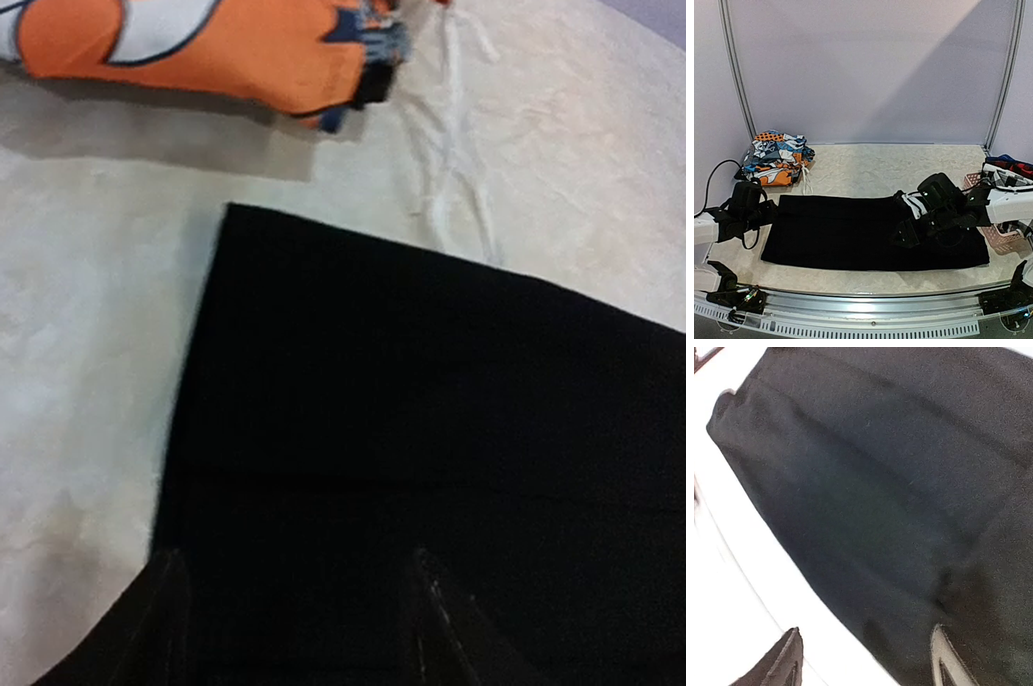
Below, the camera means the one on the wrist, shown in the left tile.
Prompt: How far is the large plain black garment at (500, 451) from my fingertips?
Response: 12.5 cm

